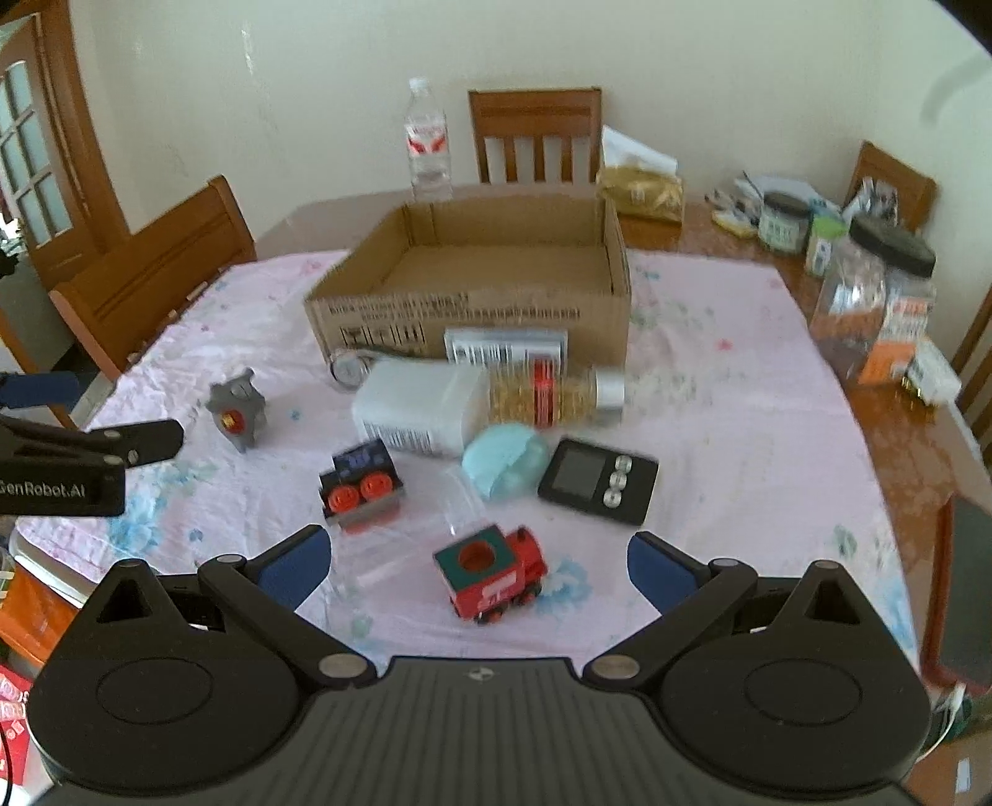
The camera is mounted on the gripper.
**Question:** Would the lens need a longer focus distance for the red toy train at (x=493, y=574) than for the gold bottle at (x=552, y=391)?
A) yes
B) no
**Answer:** B)

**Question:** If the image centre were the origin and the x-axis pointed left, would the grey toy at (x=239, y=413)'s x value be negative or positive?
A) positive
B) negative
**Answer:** A)

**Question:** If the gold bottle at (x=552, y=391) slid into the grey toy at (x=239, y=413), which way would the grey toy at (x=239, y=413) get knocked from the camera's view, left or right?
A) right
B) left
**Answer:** B)

